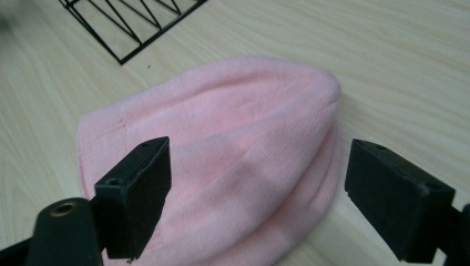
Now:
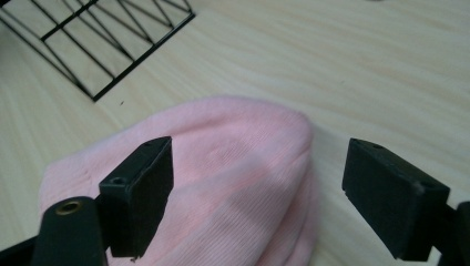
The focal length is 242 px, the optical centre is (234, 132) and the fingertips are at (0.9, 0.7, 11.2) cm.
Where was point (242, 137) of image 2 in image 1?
[272, 93]
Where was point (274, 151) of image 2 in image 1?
[303, 103]
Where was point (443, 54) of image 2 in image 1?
[460, 31]
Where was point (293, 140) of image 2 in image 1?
[322, 92]
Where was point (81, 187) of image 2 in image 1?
[116, 134]
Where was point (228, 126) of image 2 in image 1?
[260, 83]
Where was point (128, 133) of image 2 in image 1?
[161, 87]
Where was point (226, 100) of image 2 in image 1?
[258, 59]
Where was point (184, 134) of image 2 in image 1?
[217, 88]
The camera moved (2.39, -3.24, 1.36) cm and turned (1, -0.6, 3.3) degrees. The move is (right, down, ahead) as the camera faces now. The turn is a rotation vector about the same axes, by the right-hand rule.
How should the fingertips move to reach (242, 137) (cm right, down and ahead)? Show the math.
Match in image 1: (272, 93)
Lens distortion: small
Without the rotation = (272, 93) rotated by (-1, 0.6, -3.3) degrees = (272, 95)
Shift in y = 95 − 137 = -42 px
Pixels from centre = 95 − 132 = -37 px
Depth = (focal length × move down − pixels from centre × move ahead) / shift = (242 × (-3.24) − (-37) × 1.36) / (-42) = (-784.08 − (-50.32)) / (-42) = -733.76 / (-42) = 17.5 cm
Right of the camera = (x − centre x) × depth / focal length = (242 − 234) × 17.5 / 242 = 0.6 cm
Down from the camera = (y − centre y) × depth / focal length = (137 − 132) × 17.5 / 242 = 0.4 cm
Offset = (right, down, depth) − fingertips = (0.6, 0.4, 17.5) − (0.9, 0.7, 11.2) = (-0.3, -0.3, 6.3) cm
Between the fingers? no
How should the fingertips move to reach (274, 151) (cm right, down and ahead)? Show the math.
Match in image 1: (303, 103)
Lens distortion: small
Without the rotation = (303, 103) rotated by (-1, 0.6, -3.3) degrees = (304, 103)
Shift in y = 103 − 151 = -48 px
Pixels from centre = 103 − 132 = -29 px
Depth = (focal length × move down − pixels from centre × move ahead) / shift = (242 × (-3.24) − (-29) × 1.36) / (-48) = (-784.08 − (-39.44)) / (-48) = -744.64 / (-48) = 15.5 cm
Right of the camera = (x − centre x) × depth / focal length = (274 − 234) × 15.5 / 242 = 2.6 cm
Down from the camera = (y − centre y) × depth / focal length = (151 − 132) × 15.5 / 242 = 1.2 cm
Offset = (right, down, depth) − fingertips = (2.6, 1.2, 15.5) − (0.9, 0.7, 11.2) = (1.7, 0.5, 4.3) cm
Between the fingers? no
